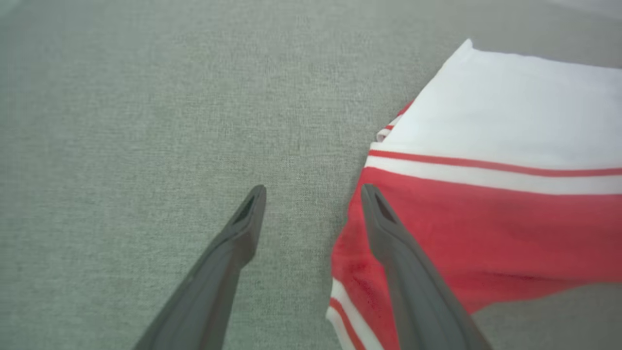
camera to pixel [559, 273] distance pls
(Unit: mm) Answer: 122 mm
Compute the depth of pixel [375, 195] in camera coordinates. (Unit: mm) Answer: 96 mm
What is the distance between pixel [375, 195] and pixel [492, 258], measured point to point? (Unit: mm) Answer: 81 mm
